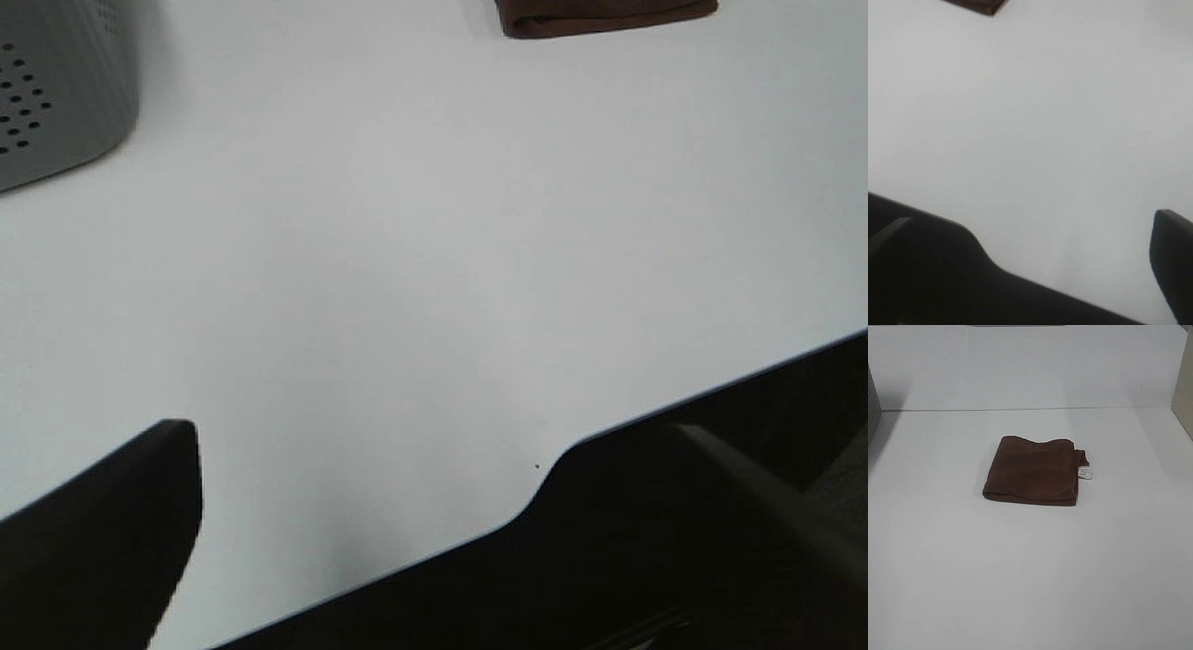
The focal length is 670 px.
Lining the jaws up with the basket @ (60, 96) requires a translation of 188 millimetres left and 45 millimetres up.
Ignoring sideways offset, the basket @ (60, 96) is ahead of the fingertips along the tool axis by 265 millimetres.
